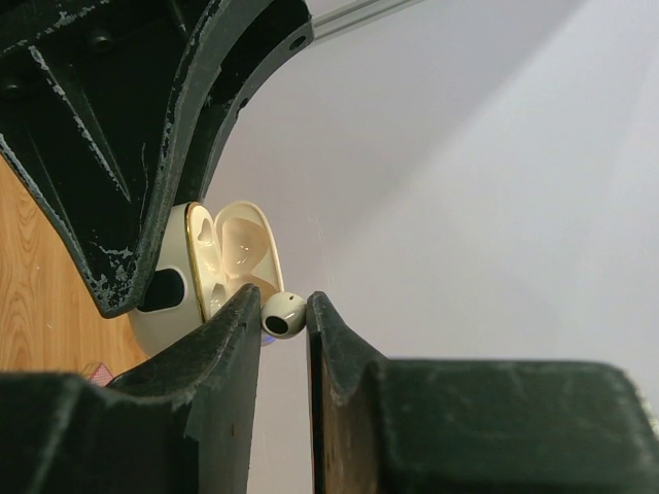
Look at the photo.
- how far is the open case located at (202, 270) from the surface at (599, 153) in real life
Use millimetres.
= 661
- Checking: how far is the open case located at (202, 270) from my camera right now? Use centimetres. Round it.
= 14
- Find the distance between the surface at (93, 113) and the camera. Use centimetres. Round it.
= 12
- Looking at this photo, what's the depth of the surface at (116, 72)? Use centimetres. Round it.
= 12
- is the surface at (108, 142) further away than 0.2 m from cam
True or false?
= False
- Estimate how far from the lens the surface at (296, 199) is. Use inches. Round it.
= 29
